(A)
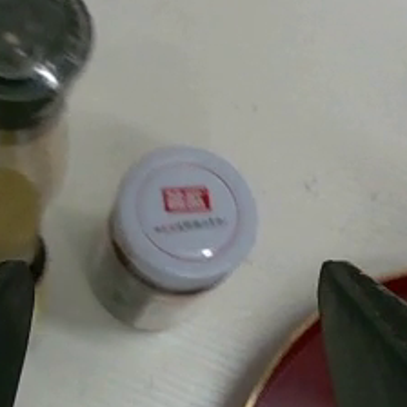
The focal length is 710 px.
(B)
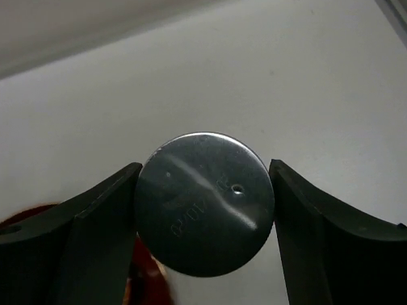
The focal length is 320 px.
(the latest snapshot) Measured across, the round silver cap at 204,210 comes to 5.2 cm.
